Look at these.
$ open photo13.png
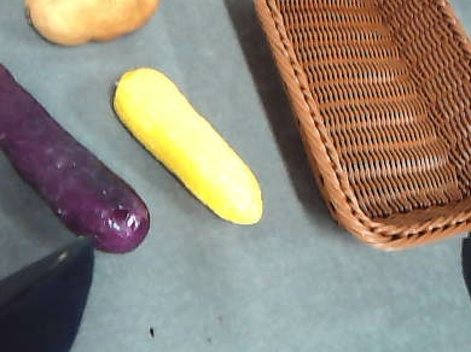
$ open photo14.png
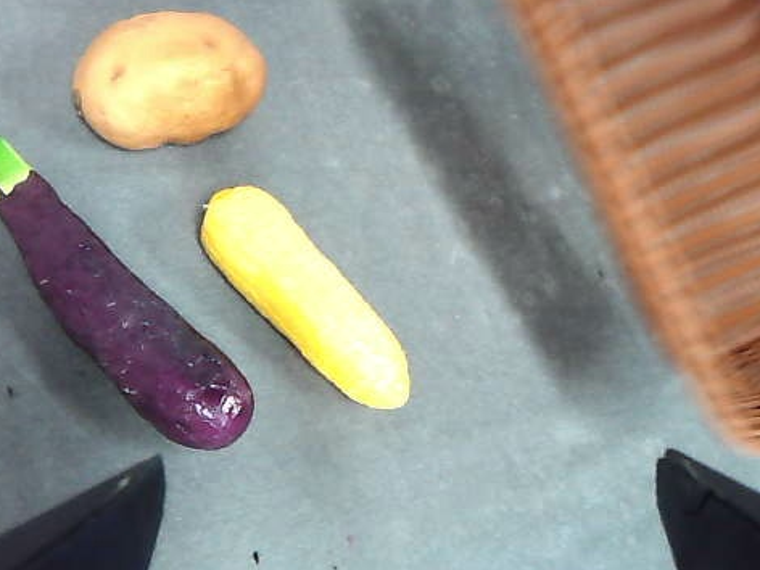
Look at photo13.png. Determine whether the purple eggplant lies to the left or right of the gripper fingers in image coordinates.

Left

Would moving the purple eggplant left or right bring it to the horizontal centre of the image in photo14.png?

Right

